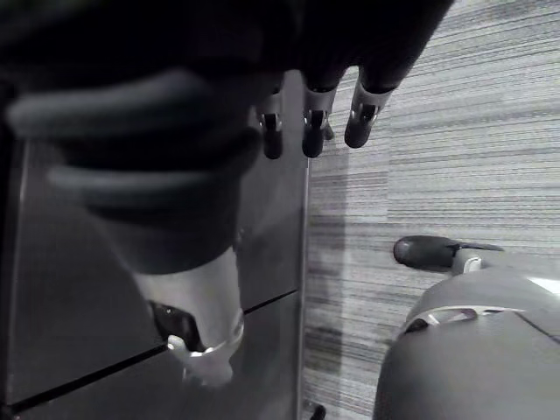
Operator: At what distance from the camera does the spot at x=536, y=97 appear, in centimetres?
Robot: Roughly 49.0 cm from the viewpoint.
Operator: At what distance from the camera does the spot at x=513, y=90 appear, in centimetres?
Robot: Roughly 50.8 cm from the viewpoint.
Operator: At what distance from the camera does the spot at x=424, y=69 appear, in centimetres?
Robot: Roughly 58.5 cm from the viewpoint.
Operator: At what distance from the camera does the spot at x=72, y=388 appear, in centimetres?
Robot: Roughly 12.2 cm from the viewpoint.
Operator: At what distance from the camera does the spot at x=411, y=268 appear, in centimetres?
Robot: Roughly 56.7 cm from the viewpoint.
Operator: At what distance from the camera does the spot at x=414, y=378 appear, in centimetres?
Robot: Roughly 10.8 cm from the viewpoint.
